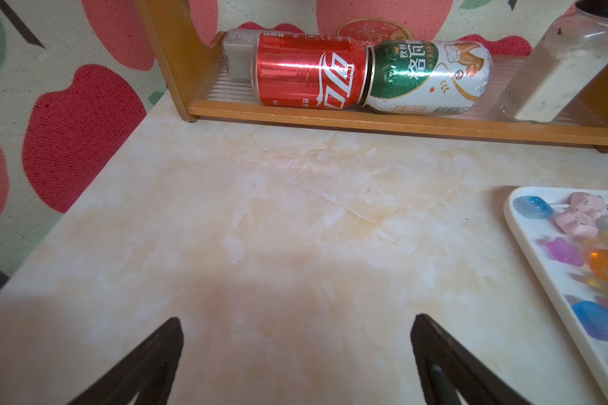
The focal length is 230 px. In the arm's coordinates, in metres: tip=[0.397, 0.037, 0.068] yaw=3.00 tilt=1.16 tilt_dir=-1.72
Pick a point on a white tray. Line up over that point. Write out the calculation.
White tray: at (562, 277)
Going straight down, the gripper lands at: (292, 350)
Error right in the image ≈ 0.197 m
Error up in the image ≈ 0.041 m
Image right, in the arm's axes = (cos(yaw), sin(yaw)) = (cos(3.00), sin(3.00)) = (-0.990, 0.141)
Image up, in the arm's axes = (-sin(yaw), cos(yaw)) = (-0.141, -0.990)
Move = error right × image right + error up × image up = 0.197 × (-0.990, 0.141) + 0.041 × (-0.141, -0.990) = (-0.201, -0.013) m
Goal = tip + move = (0.397, 0.037) + (-0.201, -0.013) = (0.196, 0.024) m
Length of the move = √((-0.201)² + (-0.013)²) = 0.201 m
Lined up before the move (within 0.02 m)? 0.201 ≥ 0.02, so no
